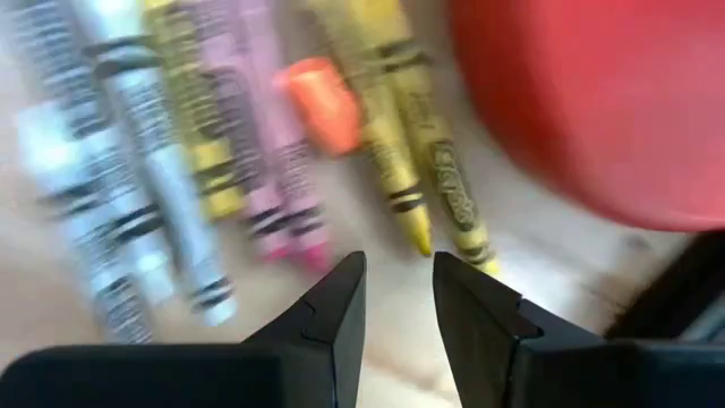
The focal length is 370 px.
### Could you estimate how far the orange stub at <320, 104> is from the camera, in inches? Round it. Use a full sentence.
Looking through the camera, the orange stub at <320, 104> is about 3 inches away.

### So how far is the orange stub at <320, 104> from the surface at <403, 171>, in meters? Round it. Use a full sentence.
Measured in 3D, the distance from the orange stub at <320, 104> to the surface at <403, 171> is 0.03 meters.

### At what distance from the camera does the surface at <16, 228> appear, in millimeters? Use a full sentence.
The range from the camera to the surface at <16, 228> is 92 millimeters.

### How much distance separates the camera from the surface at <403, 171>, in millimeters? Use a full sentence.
The range from the camera to the surface at <403, 171> is 96 millimeters.

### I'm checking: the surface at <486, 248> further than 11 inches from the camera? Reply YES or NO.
NO

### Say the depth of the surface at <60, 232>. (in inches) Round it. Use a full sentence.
The camera sees the surface at <60, 232> at a depth of 4 inches.

